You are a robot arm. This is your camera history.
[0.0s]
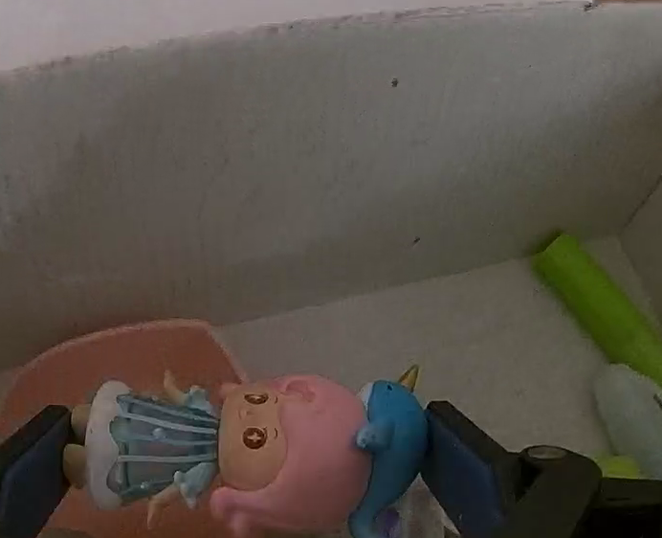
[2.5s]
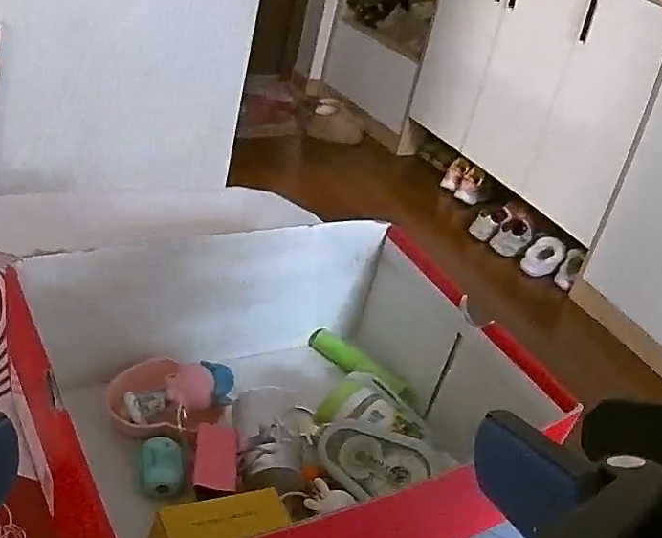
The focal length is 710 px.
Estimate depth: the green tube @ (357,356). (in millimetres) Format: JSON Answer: {"estimate_mm": 533}
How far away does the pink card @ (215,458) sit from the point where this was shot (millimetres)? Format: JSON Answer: {"estimate_mm": 402}
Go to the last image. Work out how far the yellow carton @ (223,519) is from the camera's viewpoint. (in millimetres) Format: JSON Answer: {"estimate_mm": 366}
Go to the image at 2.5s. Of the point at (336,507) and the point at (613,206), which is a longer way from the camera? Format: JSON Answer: {"estimate": "point at (613,206)"}
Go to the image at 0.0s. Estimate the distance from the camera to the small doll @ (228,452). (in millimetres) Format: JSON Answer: {"estimate_mm": 126}
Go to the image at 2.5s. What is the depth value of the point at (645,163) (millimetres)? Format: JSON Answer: {"estimate_mm": 1960}
